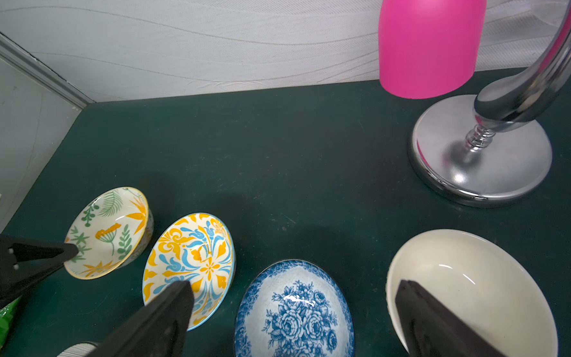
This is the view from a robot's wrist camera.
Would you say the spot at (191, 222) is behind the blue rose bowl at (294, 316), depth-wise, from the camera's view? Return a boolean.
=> True
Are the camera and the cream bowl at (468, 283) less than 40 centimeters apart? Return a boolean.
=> True
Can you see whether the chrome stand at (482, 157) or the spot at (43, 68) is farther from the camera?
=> The spot at (43, 68).
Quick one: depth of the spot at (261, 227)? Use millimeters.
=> 321 millimeters.
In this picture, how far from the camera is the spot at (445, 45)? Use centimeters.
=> 17.6 centimeters.
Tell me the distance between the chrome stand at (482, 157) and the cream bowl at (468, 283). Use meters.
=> 0.152 meters.
